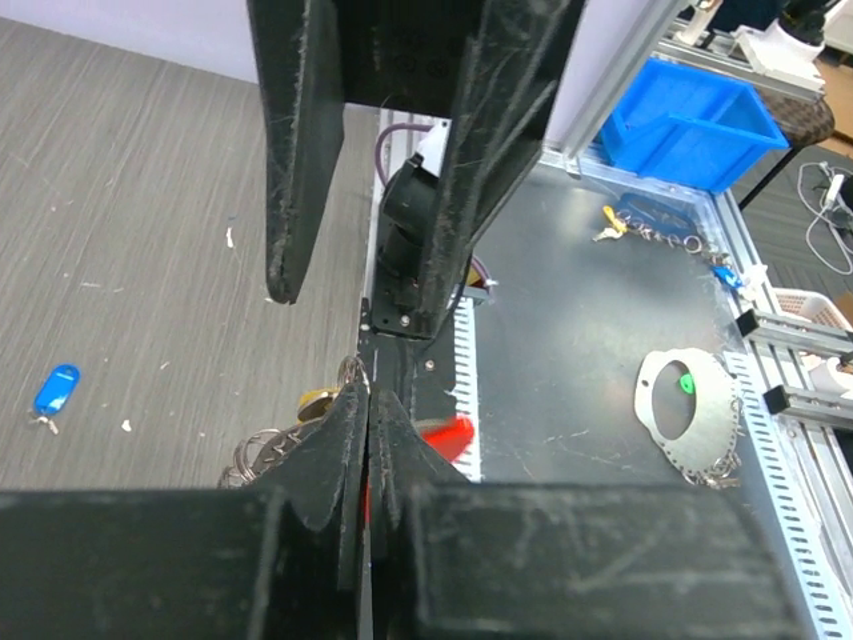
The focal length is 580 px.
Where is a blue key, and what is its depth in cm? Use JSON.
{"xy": [61, 380], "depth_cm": 49.1}
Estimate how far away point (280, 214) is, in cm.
13.8
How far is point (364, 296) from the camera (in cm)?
63.0
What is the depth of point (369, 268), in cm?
65.3
